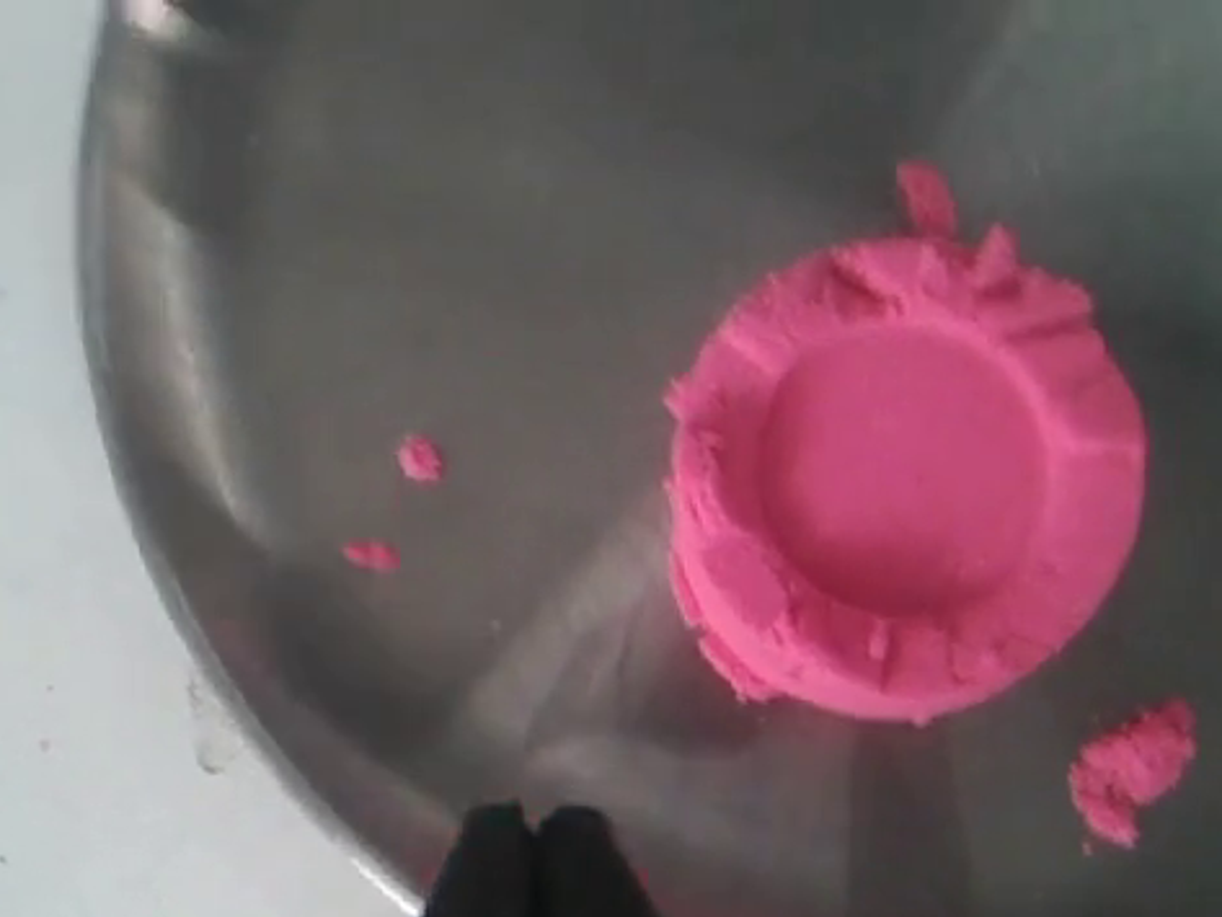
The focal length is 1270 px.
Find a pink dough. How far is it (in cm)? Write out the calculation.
Pixel: (905, 484)
Edge pixels: (750, 292), (1042, 660)
Size in pixels = √((1042 - 750)² + (660 - 292)²) = 470 px
Real size ≈ 6.3 cm
Distance from the camera = focal length · real size / size in pixels = 1270 · 6.3 / 470 = 17.0 cm
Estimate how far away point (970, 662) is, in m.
0.17
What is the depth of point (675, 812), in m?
0.20
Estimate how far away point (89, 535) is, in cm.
22.4
